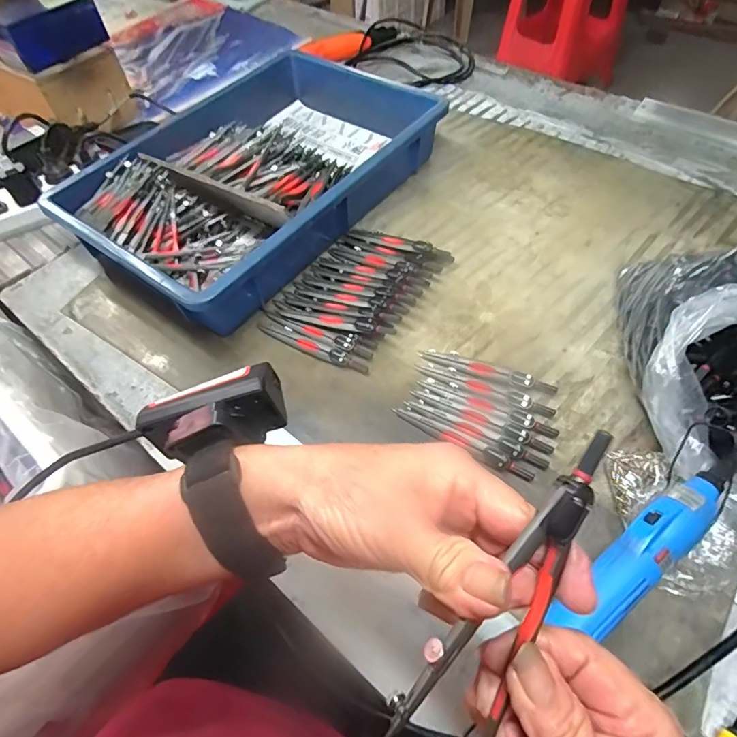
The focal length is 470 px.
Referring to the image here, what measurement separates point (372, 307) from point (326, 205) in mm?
124

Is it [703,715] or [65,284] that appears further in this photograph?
[65,284]

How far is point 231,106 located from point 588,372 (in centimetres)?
61.1

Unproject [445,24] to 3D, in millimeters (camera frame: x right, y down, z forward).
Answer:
(360, -1615, 2193)

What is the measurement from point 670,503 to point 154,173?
1.976ft

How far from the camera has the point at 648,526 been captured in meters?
0.317

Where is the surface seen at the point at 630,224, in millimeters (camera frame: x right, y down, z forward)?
(310, -170, 552)

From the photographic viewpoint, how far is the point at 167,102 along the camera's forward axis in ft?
2.663

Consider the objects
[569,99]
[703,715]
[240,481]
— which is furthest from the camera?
[569,99]

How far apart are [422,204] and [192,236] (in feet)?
0.953

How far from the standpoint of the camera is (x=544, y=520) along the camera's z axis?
0.168 meters

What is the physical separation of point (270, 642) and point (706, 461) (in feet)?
1.850

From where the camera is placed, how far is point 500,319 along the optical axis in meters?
0.491

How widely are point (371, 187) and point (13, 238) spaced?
1.545ft

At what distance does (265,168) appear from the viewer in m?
0.564

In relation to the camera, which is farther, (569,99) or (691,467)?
(569,99)

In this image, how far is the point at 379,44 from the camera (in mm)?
835

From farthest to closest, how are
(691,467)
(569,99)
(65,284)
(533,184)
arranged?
(569,99) > (533,184) > (65,284) > (691,467)

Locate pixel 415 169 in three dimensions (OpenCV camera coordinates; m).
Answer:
(0.064, -0.268, 0.627)

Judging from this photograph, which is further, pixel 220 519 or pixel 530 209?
pixel 530 209

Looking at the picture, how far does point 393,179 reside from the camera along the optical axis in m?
0.597

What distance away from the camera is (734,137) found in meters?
0.626

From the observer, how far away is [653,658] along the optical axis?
1.034 feet
